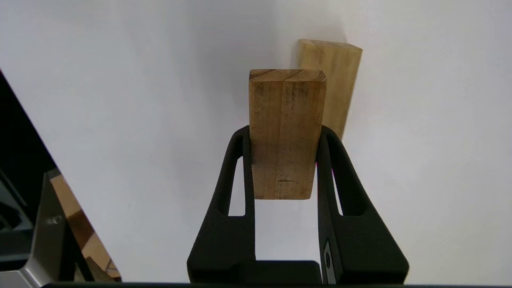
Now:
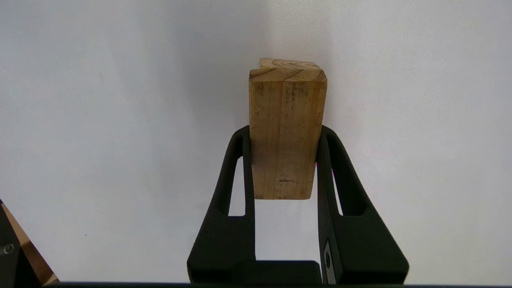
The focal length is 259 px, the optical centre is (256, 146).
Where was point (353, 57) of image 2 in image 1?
[379, 40]
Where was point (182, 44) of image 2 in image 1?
[221, 28]
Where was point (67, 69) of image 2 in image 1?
[118, 52]
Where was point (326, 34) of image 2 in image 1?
[354, 18]
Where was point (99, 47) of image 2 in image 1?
[146, 31]
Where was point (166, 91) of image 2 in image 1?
[205, 72]
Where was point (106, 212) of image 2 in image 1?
[145, 185]
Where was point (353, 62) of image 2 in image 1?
[380, 45]
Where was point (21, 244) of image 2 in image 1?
[68, 215]
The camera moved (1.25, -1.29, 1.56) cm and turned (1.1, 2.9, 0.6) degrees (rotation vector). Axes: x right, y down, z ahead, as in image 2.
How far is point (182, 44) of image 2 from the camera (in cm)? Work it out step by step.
Same point in image 1: (221, 28)
Lens distortion: small
Without the rotation = (221, 28) rotated by (-1.1, -2.9, -0.6) degrees = (207, 33)
Parallax in x = 207 - 182 = 25 px
Pixels from centre = 207 - 256 = -49 px
Depth = (focal length * move right - pixels from centre * move ahead) / parallax = (259 * 1.25 - (-49) * 1.56) / 25 = (323.75 - (-76.44)) / 25 = 400.19 / 25 = 16.0 cm
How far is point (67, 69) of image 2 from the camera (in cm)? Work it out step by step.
Same point in image 1: (118, 52)
Lens distortion: small
Without the rotation = (118, 52) rotated by (-1.1, -2.9, -0.6) degrees = (101, 57)
Parallax in x = 101 - 67 = 34 px
Pixels from centre = 101 - 256 = -155 px
Depth = (focal length * move right - pixels from centre * move ahead) / parallax = (259 * 1.25 - (-155) * 1.56) / 34 = (323.75 - (-241.8)) / 34 = 565.55 / 34 = 16.6 cm
